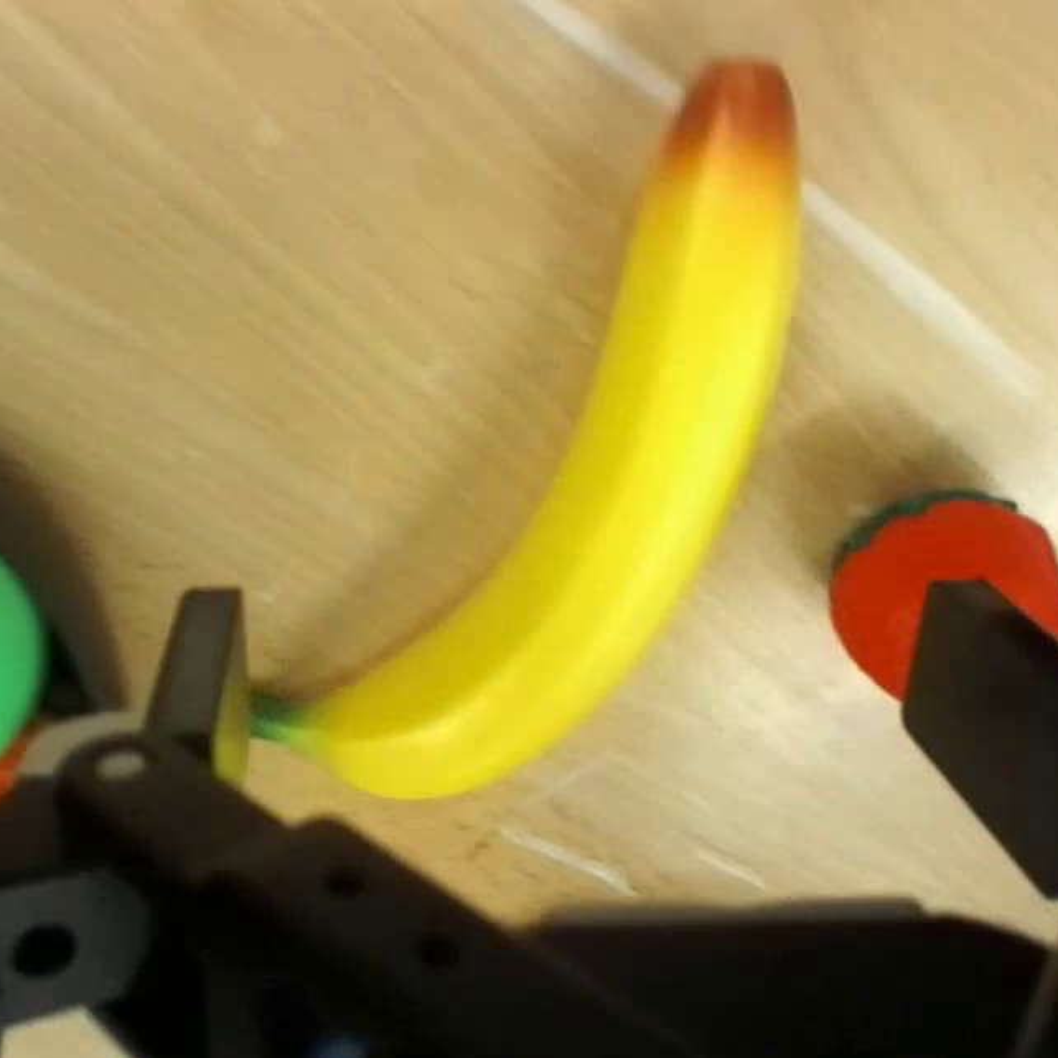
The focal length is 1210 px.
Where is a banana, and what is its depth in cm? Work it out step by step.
Location: (495, 681)
Endpoints: (370, 791), (800, 181)
Apparent size = sqrt((800 - 370)**2 + (791 - 181)**2) = 746 px
Physical size ~ 15.5 cm
Distance = focal length * physical size / apparent size = 1210 * 15.5 / 746 = 25.1 cm
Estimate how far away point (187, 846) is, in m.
0.098
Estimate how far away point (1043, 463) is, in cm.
26.2
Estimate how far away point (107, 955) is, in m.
0.109
